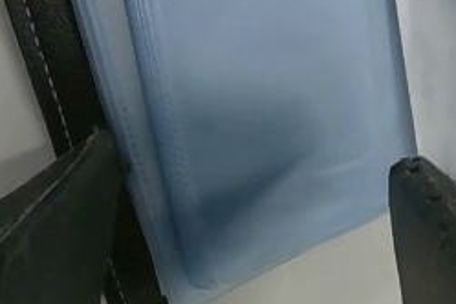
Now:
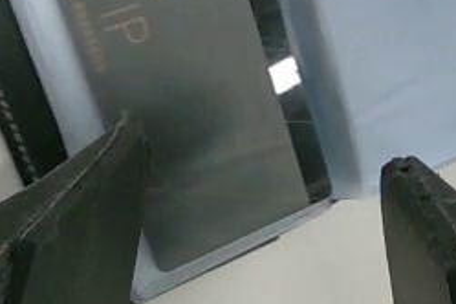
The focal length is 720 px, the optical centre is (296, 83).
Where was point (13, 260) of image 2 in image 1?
on the gripper
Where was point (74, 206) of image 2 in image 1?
on the gripper
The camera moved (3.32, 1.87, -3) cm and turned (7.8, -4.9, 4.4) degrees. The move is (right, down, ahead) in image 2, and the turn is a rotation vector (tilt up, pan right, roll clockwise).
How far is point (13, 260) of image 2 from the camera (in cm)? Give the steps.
Match in image 1: it moves with the camera, so can't triangulate
Estimated depth ≈ 8.7 cm
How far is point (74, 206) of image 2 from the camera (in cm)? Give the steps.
Match in image 1: it moves with the camera, so can't triangulate
Estimated depth ≈ 10.8 cm
